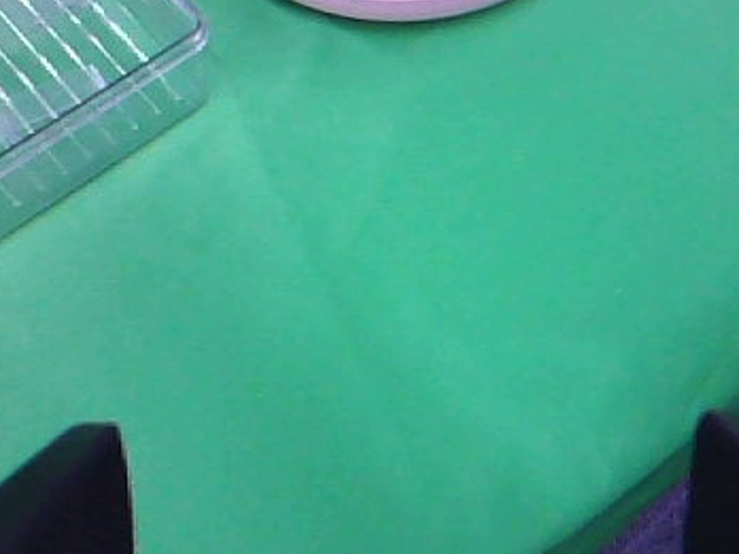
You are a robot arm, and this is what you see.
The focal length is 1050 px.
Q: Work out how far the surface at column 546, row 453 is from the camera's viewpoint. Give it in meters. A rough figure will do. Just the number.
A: 0.38
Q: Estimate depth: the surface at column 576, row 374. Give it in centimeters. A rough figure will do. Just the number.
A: 39
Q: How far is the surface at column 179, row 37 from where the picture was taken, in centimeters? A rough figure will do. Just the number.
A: 42
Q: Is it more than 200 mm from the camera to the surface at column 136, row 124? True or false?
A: true
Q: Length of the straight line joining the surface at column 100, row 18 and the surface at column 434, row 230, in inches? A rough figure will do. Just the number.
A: 7
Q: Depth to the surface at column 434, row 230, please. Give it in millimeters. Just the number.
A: 413
